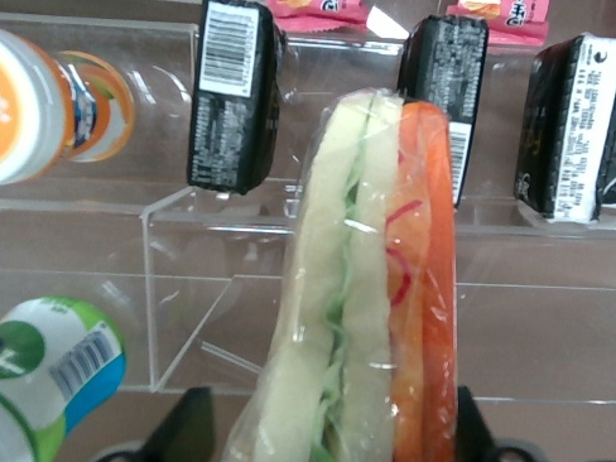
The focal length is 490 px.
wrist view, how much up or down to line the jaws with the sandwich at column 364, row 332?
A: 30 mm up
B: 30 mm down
A
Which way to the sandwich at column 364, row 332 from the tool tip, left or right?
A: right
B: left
A
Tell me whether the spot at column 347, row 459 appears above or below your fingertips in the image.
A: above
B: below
B
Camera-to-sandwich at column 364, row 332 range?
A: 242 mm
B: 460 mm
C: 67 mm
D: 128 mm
D
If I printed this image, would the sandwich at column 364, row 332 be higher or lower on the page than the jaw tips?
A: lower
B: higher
B
